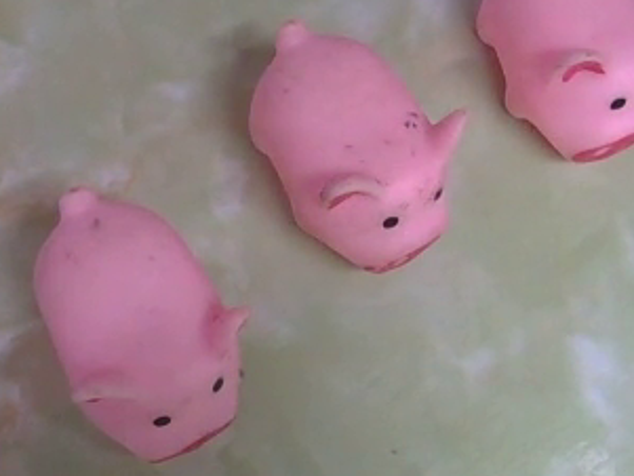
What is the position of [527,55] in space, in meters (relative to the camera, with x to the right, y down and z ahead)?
(0.043, -0.038, 0.178)

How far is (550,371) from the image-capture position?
0.177m

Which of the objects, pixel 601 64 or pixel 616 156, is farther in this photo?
pixel 616 156

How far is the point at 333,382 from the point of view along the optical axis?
166mm

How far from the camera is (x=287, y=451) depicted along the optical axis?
16.0 centimetres

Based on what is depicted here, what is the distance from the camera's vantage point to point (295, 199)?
0.161 metres

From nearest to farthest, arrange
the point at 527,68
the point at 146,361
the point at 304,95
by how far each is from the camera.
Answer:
1. the point at 146,361
2. the point at 304,95
3. the point at 527,68

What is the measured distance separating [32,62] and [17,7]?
14 mm

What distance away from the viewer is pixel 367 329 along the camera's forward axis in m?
0.171

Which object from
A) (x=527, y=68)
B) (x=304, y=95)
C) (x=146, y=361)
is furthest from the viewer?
(x=527, y=68)

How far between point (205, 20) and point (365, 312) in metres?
0.073

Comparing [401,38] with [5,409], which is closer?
[5,409]

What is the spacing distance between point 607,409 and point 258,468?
0.073 m

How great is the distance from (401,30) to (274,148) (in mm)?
50

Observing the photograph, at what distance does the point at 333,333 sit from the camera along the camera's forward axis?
0.169 m

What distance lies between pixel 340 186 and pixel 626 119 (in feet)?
0.210

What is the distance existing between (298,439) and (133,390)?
4.1 centimetres

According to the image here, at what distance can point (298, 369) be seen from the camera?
165 millimetres

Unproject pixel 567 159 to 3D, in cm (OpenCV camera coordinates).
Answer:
(5.3, -1.7, 18.7)

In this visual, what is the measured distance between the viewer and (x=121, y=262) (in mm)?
137

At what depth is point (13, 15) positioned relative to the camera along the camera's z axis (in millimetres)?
172

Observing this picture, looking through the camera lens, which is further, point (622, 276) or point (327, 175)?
point (622, 276)

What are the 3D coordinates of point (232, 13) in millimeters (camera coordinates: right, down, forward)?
(-19, -50, 183)
